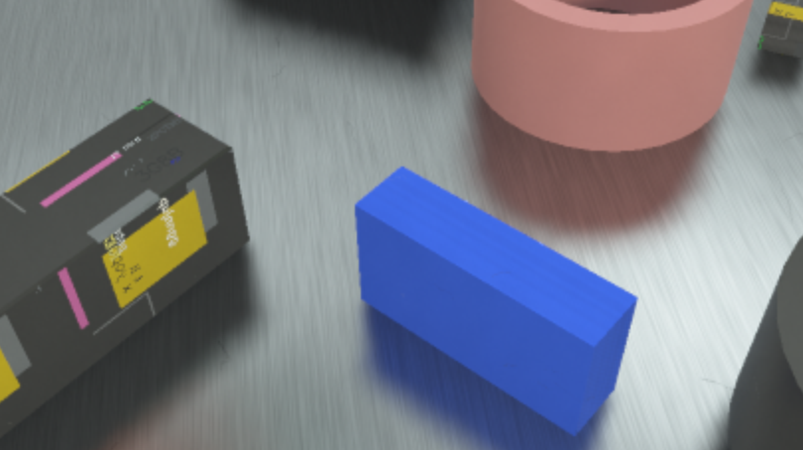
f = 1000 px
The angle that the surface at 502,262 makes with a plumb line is 90°.
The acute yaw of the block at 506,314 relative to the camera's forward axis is 49°.
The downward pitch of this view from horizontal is 46°.
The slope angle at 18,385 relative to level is 90°.
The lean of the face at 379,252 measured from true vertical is 0°.
